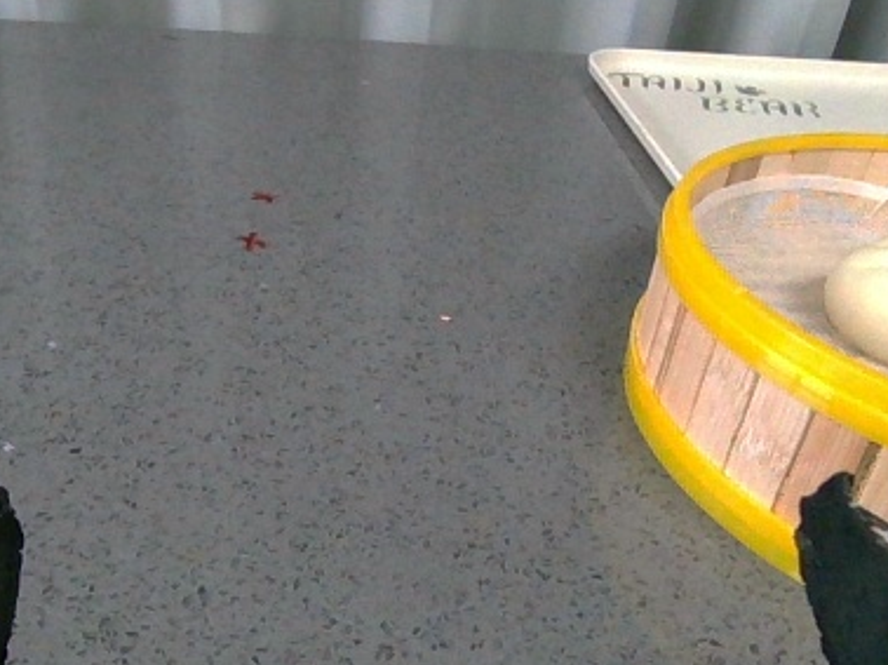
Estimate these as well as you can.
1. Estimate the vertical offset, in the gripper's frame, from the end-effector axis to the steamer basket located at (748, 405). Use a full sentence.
The up/down move of the end effector in its own frame that lines it up with the steamer basket located at (748, 405) is 7.8 cm down.
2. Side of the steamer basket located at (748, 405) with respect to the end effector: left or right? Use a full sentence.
With respect to the fingers, the steamer basket located at (748, 405) is located on the right.
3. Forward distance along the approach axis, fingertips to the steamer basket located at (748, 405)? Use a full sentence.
Ignoring sideways offset, the steamer basket located at (748, 405) is ahead of the fingertips along the gripper's pointing direction by 13.4 cm.
